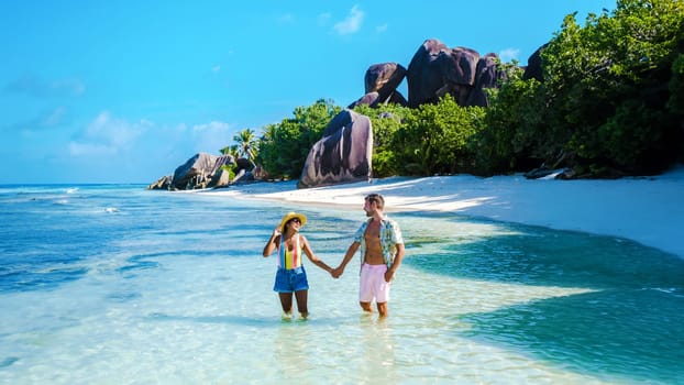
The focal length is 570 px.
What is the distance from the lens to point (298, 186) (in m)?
43.9

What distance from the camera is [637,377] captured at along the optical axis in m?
4.76

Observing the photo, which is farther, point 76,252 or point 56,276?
point 76,252

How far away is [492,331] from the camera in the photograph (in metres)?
6.17

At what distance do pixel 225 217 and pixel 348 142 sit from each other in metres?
18.9

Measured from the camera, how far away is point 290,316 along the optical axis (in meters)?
6.87

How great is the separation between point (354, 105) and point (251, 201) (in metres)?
34.8

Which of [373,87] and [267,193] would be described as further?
[373,87]

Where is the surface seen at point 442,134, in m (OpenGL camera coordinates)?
(6.48, 3.72, -36.53)

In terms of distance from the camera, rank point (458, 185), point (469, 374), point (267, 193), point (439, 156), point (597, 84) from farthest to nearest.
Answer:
1. point (267, 193)
2. point (439, 156)
3. point (458, 185)
4. point (597, 84)
5. point (469, 374)

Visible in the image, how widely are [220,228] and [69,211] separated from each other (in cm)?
1681

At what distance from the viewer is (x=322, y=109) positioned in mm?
58812

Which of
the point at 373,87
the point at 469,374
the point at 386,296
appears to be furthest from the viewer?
the point at 373,87

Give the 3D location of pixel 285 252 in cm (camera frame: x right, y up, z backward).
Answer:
(-62, -65, -619)

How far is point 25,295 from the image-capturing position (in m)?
8.72

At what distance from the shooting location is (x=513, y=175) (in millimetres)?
30516

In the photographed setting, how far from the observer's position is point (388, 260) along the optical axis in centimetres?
610

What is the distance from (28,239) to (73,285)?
9.23m

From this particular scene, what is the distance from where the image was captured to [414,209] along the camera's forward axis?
24.2 metres

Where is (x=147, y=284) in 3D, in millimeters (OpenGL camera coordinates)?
(-3231, -1528, -9438)

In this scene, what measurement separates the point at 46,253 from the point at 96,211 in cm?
1858

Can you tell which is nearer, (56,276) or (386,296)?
(386,296)

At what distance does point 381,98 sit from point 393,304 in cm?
6634
